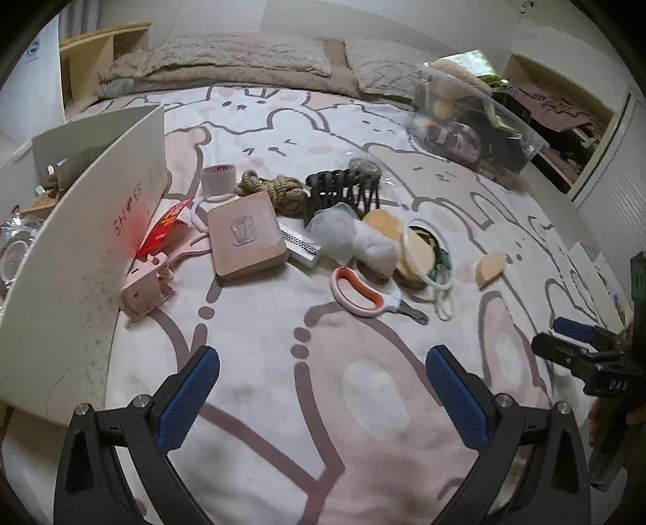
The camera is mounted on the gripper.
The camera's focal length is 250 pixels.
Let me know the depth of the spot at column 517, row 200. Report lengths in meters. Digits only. 0.490
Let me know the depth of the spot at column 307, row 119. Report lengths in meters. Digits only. 0.452
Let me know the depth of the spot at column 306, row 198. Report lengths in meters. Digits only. 0.257
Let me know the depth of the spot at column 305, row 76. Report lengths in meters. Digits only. 0.612
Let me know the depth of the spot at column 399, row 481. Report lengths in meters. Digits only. 0.124
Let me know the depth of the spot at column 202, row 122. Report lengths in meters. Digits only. 0.388
